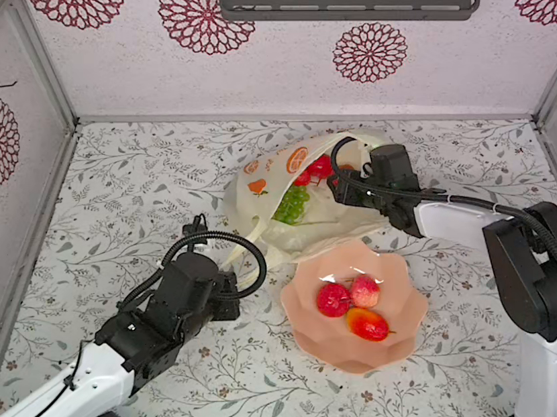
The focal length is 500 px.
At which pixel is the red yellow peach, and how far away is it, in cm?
(366, 291), 88.5 cm
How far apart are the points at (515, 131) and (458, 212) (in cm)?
65.9
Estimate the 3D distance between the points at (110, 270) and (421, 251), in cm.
62.0
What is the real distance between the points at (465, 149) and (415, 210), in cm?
50.6
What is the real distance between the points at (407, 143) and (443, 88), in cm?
16.9
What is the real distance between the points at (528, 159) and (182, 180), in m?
0.80
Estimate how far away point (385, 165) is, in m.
0.82
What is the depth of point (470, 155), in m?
1.17
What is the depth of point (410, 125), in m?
1.24
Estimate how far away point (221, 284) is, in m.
0.73
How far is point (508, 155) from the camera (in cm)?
117.3
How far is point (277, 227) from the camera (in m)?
1.00
